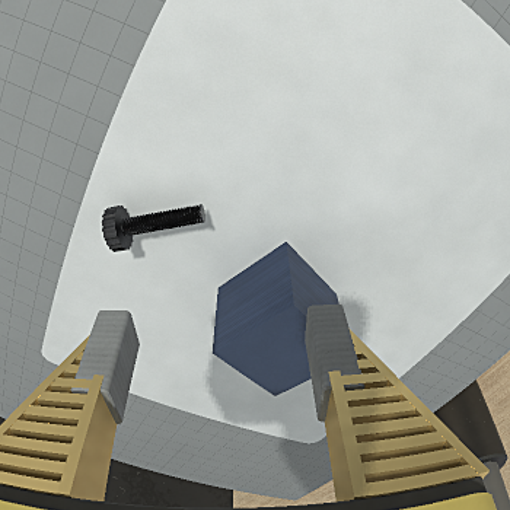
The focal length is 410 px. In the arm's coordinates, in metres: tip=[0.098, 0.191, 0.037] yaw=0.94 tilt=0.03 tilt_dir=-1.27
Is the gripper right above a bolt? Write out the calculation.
Bolt: pixel (127, 226)
Going straight down, the gripper lands at: (231, 182)
Error right in the image ~ -0.054 m
Error up in the image ~ -0.016 m
Image right, in the arm's axes = (cos(yaw), sin(yaw)) = (cos(0.94), sin(0.94)) = (0.590, 0.808)
Image up, in the arm's axes = (-sin(yaw), cos(yaw)) = (-0.808, 0.590)
Move = error right * image right + error up * image up = -0.054 * (0.590, 0.808) + (-0.016) * (-0.808, 0.590) = (-0.019, -0.053) m
Goal = tip + move = (0.098, 0.191) + (-0.019, -0.053) = (0.079, 0.138) m
Distance to move = sqrt((-0.019)**2 + (-0.053)**2) = 0.056 m
Lined up (within 0.02 m)? 0.056 >= 0.02, so no
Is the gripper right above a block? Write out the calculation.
Block: pixel (270, 319)
Going straight down, the gripper lands at: (231, 182)
Error right in the image ~ 0.018 m
Error up in the image ~ -0.046 m
Image right, in the arm's axes = (cos(yaw), sin(yaw)) = (cos(0.94), sin(0.94)) = (0.590, 0.808)
Image up, in the arm's axes = (-sin(yaw), cos(yaw)) = (-0.808, 0.590)
Move = error right * image right + error up * image up = 0.018 * (0.590, 0.808) + (-0.046) * (-0.808, 0.590) = (0.048, -0.013) m
Goal = tip + move = (0.098, 0.191) + (0.048, -0.013) = (0.146, 0.178) m
Distance to move = sqrt(0.048**2 + (-0.013)**2) = 0.050 m
Lined up (within 0.02 m)? 0.050 >= 0.02, so no
